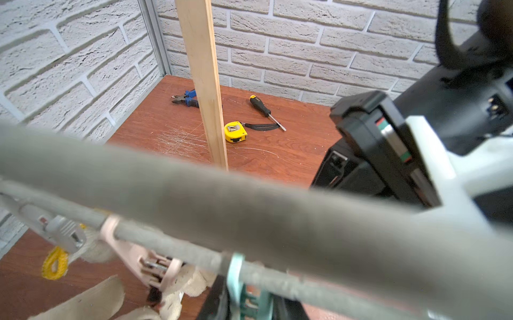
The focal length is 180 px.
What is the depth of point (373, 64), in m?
0.53
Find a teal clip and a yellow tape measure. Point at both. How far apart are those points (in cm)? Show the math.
Teal clip: pixel (250, 306), depth ≈ 8.0 cm
Yellow tape measure: pixel (236, 134), depth ≈ 46.8 cm
Offset across the image ≈ 14.1 cm
Depth offset = 46.8 - 8.0 = 38.8 cm
Straight-line distance = √(offset across the image² + depth offset²) = √(14.1² + 38.8²) = 41.3 cm
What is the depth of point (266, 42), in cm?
54.9
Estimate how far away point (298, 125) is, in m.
0.54
